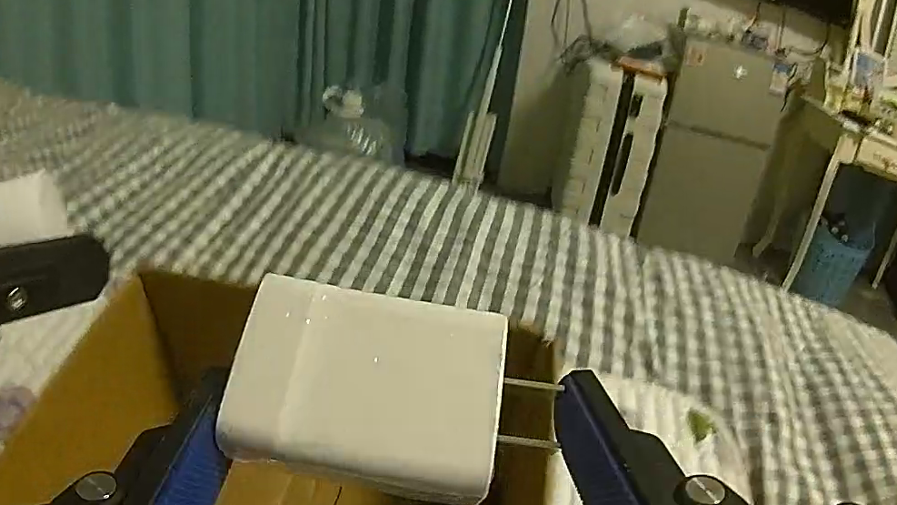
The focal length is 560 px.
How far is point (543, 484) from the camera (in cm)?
19.5
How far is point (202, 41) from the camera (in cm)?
161.3
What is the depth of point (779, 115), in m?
1.558
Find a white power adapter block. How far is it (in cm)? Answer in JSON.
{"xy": [379, 390], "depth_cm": 10.3}
